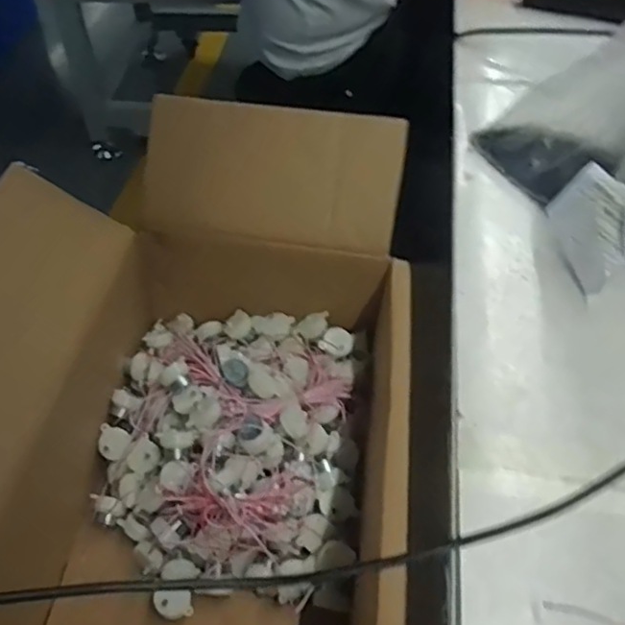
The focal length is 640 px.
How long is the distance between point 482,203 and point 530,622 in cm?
35.4

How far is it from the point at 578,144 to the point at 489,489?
0.33 metres

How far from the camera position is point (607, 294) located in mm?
514

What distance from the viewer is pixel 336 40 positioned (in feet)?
3.49

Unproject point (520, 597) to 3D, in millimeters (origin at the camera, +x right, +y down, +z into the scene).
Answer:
(113, 158, 368)

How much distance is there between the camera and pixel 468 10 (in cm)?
81.5

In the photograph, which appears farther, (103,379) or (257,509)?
(103,379)

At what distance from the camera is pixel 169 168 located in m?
0.65

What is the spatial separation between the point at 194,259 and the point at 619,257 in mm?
407

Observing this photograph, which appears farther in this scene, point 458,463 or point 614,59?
point 614,59

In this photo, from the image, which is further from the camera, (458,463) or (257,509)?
(257,509)

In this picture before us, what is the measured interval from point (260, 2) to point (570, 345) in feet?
2.76

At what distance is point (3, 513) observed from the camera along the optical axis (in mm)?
465

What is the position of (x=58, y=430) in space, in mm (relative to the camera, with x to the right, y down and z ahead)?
(-225, 104, 538)

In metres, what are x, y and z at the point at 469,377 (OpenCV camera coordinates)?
(0.108, 0.047, 0.468)

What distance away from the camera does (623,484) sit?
1.359ft

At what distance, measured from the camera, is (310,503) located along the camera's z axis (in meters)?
0.59

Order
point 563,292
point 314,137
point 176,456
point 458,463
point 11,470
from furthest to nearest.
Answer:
point 314,137 → point 176,456 → point 563,292 → point 11,470 → point 458,463

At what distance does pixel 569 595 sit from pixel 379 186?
1.346 feet

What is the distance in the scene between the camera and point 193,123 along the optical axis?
25.20 inches

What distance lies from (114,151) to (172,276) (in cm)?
128.2

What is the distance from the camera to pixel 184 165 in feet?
2.12

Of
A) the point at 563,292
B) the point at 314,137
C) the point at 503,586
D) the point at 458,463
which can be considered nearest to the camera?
the point at 503,586
